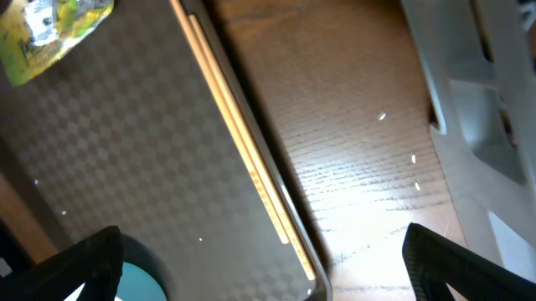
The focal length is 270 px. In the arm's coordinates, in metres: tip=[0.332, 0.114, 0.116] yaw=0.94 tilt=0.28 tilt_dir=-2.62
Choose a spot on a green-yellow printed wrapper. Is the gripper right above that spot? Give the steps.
Green-yellow printed wrapper: pixel (45, 25)
Going straight down, the gripper lands at: (308, 144)
Offset right in the image ≈ -0.225 m
Offset up in the image ≈ 0.091 m
Image right, in the arm's axes = (cos(yaw), sin(yaw)) = (cos(0.94), sin(0.94)) = (0.590, 0.808)
Image up, in the arm's axes = (-sin(yaw), cos(yaw)) = (-0.808, 0.590)
Move = offset right × image right + offset up × image up = -0.225 × (0.590, 0.808) + 0.091 × (-0.808, 0.590) = (-0.206, -0.128) m
New position = tip + move = (0.332, 0.114) + (-0.206, -0.128) = (0.126, -0.014) m
Distance to move = √((-0.206)² + (-0.128)²) = 0.243 m
Lined up (within 0.02 m)? 0.243 ≥ 0.02, so no
